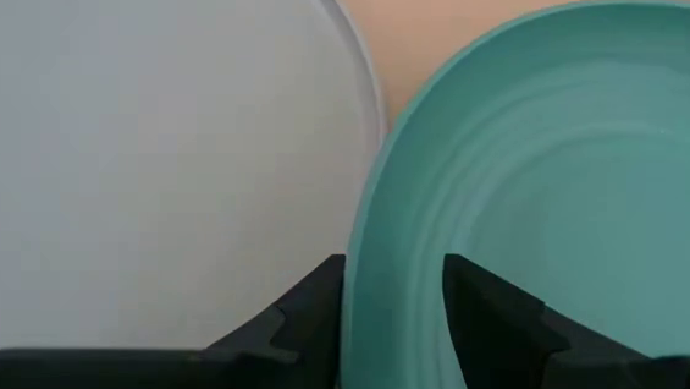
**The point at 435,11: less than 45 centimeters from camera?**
Yep

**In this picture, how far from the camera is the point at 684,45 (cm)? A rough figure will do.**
Approximately 14 centimeters

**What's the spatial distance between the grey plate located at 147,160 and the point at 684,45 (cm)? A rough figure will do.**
Approximately 20 centimeters

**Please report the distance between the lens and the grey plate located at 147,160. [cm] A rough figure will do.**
Approximately 14 centimeters

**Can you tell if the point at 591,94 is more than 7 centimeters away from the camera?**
Yep

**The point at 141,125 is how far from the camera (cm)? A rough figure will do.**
Approximately 14 centimeters

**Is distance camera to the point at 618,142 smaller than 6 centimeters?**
Nope

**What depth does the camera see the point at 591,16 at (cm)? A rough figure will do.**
Approximately 14 centimeters

